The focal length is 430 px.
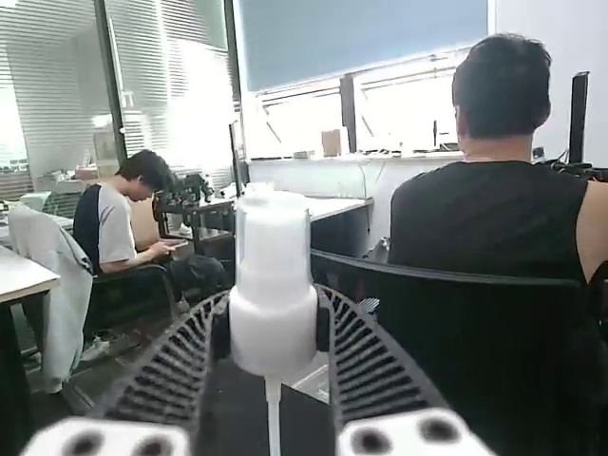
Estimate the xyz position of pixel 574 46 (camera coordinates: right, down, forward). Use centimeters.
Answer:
(119.3, -76.7, 185.9)

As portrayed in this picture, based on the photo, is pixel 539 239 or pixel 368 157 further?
pixel 368 157

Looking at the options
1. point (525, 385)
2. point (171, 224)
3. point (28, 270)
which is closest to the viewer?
point (525, 385)

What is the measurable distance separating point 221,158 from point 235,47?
82.7 cm

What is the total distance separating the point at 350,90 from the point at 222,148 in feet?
3.590

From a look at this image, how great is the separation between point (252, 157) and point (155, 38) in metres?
1.038

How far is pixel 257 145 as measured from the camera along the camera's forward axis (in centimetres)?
327.5

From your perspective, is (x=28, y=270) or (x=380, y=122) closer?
(x=28, y=270)

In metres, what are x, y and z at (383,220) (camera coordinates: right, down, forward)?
(0.536, -0.016, 2.706)

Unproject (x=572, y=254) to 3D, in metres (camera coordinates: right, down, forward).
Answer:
(0.409, 0.046, 0.644)

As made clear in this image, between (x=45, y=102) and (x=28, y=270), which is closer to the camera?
(x=28, y=270)

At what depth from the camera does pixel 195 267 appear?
6.795 ft

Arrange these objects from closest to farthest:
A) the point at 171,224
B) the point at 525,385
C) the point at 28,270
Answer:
the point at 525,385
the point at 28,270
the point at 171,224

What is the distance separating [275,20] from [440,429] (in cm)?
318.8

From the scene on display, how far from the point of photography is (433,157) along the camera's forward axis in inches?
94.96

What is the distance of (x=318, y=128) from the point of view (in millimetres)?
2899

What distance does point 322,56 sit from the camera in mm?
2746

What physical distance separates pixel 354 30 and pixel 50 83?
1834mm

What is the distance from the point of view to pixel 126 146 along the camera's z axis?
2.855 meters

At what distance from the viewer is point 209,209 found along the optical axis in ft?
7.245

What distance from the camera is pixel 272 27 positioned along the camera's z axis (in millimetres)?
2959

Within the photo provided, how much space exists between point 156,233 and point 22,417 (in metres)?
1.057

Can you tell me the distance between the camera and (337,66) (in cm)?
269.4
